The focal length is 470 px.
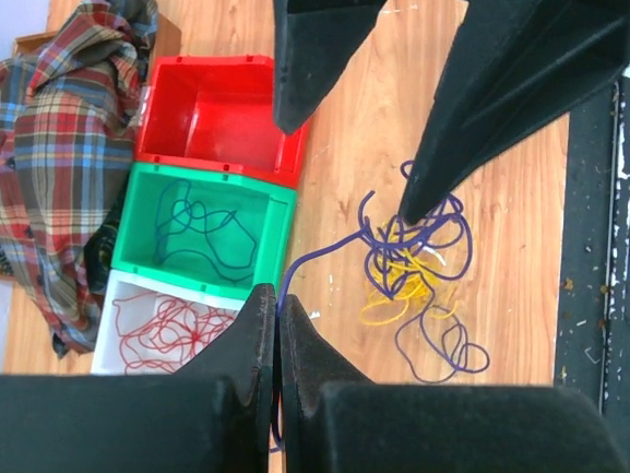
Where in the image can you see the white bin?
(164, 328)

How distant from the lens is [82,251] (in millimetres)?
506

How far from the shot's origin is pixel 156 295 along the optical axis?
0.57m

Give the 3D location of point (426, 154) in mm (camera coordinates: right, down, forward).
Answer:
(32, -24, 138)

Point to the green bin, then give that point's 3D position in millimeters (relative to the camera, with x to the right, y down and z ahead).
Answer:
(203,231), at (-134, -7, 555)

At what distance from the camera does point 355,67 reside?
0.52 m

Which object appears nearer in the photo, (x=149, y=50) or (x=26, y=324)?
(x=149, y=50)

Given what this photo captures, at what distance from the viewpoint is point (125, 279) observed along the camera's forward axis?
1.633ft

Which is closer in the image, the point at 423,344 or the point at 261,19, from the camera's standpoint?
the point at 423,344

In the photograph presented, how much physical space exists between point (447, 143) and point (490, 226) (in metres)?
0.34

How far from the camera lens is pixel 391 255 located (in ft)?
1.57

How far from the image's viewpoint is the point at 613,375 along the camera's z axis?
41.3cm

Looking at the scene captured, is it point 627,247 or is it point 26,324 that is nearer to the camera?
point 627,247

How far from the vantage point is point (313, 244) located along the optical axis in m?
0.51

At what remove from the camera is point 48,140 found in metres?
0.45

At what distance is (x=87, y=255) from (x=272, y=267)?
9.04 inches

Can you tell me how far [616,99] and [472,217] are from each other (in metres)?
0.16

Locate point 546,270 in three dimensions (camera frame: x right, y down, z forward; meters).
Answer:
(0.206, 0.030, 0.437)

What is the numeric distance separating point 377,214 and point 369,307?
3.76 inches
